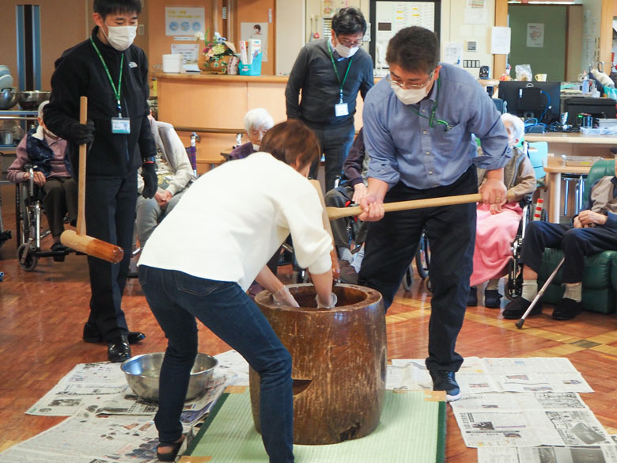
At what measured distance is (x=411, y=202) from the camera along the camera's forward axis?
2.56 metres

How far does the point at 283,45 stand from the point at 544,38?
3.66 metres

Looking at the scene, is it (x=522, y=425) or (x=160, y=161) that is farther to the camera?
(x=160, y=161)

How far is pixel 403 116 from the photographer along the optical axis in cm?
258

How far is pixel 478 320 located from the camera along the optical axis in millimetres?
3957

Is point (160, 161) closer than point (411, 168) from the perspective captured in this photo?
No

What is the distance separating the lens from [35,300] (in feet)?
14.3

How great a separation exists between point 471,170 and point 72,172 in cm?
163

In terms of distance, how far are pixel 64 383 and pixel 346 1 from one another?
702cm

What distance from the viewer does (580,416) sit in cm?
259

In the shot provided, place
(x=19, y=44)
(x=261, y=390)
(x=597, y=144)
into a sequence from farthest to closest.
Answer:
(x=19, y=44), (x=597, y=144), (x=261, y=390)

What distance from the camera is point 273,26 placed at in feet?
29.8

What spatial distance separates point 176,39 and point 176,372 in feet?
25.2

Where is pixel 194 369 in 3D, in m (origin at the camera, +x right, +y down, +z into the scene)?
(-0.43, 0.51, 3.01)

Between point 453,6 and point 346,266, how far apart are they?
558 centimetres

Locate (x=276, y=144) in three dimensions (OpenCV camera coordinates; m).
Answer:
(-0.08, -0.23, 2.09)

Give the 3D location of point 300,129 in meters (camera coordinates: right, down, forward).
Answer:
(-0.02, -0.27, 2.13)

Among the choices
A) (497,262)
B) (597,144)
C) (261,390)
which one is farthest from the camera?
(597,144)

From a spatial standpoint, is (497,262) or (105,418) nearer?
(105,418)

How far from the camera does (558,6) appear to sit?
1030cm

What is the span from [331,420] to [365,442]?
0.40 ft

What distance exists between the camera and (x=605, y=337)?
3668 millimetres

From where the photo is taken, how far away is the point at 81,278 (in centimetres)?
491
